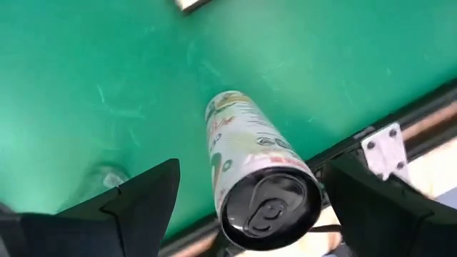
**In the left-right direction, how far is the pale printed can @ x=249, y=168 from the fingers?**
0.2 cm left.

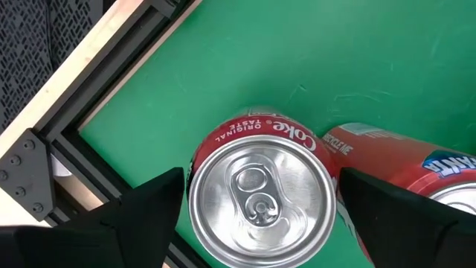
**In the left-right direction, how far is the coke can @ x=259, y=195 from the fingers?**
0.3 cm left.

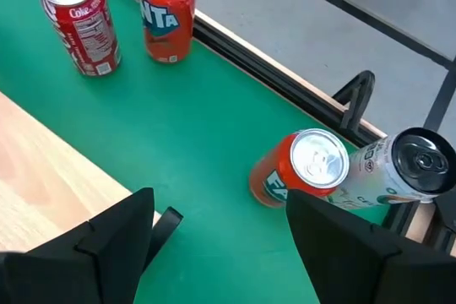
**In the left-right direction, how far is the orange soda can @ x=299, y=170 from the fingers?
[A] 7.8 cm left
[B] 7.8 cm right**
B

